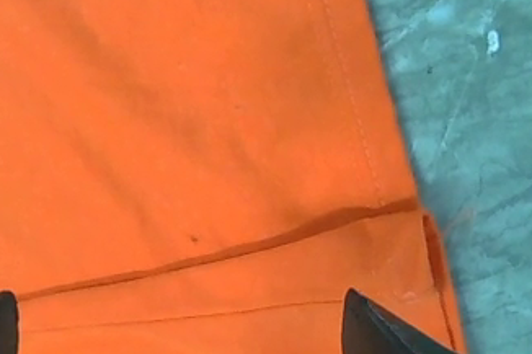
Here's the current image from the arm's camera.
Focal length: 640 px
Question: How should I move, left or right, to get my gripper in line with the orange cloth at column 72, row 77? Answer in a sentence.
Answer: To bring the tool in line with the orange cloth at column 72, row 77, nudge it left.

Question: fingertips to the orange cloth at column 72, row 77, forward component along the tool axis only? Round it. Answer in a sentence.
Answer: Counting only the direction the gripper points, the orange cloth at column 72, row 77 is ahead of the jaw tips by 5 inches.

